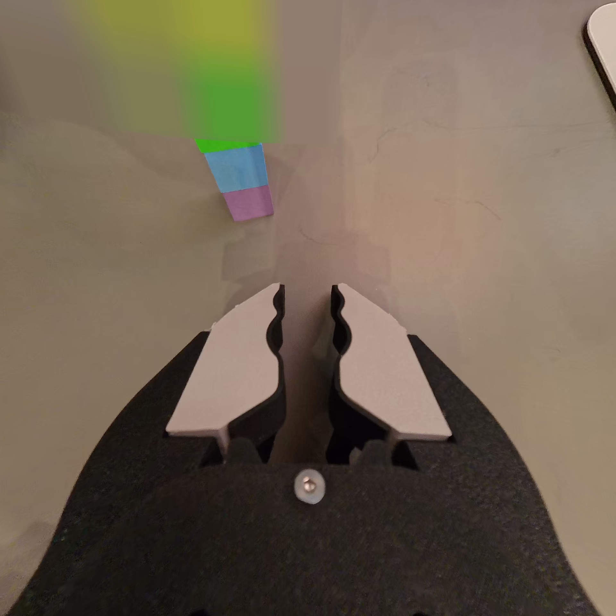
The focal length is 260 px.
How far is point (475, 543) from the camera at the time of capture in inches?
1.69

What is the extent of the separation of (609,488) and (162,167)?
0.305 meters

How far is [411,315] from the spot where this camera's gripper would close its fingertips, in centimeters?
6.1

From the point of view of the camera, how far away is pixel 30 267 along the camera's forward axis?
0.150 m

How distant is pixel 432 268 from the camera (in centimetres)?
15.4

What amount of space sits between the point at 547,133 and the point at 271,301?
22.1 cm

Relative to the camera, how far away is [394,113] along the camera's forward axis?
0.177m

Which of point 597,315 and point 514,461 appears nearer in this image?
point 514,461

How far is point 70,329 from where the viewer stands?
0.143 m

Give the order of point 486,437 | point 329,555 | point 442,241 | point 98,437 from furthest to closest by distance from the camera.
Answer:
point 442,241, point 98,437, point 486,437, point 329,555

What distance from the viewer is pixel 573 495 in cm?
12.8

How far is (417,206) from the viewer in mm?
163

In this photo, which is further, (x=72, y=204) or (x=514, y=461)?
(x=72, y=204)

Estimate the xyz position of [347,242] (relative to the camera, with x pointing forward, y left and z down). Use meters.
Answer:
(0.157, -0.024, -0.040)

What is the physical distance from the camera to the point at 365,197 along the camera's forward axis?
163mm

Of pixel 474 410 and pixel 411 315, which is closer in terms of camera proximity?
pixel 474 410

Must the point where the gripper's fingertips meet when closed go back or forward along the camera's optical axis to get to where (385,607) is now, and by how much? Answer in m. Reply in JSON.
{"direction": "back", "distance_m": 0.106}

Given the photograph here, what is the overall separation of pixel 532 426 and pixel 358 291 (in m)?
0.115

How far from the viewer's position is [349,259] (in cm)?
15.5

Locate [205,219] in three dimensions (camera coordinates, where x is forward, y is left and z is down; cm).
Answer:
(15.9, 6.3, -5.4)

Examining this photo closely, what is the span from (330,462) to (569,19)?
1.176 feet

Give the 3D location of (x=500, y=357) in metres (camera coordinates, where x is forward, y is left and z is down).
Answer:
(0.143, -0.107, 0.027)

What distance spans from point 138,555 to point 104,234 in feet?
0.560

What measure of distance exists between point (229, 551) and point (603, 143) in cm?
29.0

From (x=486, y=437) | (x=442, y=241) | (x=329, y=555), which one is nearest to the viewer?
(x=329, y=555)

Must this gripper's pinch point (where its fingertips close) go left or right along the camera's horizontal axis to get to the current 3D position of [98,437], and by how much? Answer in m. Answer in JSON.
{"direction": "left", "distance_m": 0.107}

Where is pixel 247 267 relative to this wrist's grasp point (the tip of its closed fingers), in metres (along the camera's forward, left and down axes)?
(0.010, 0.036, -0.014)
